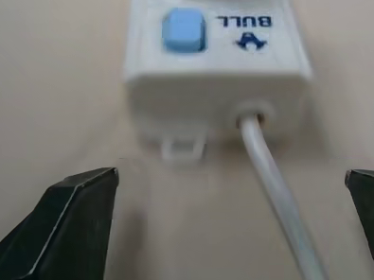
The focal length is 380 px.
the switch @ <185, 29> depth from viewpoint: 11 cm
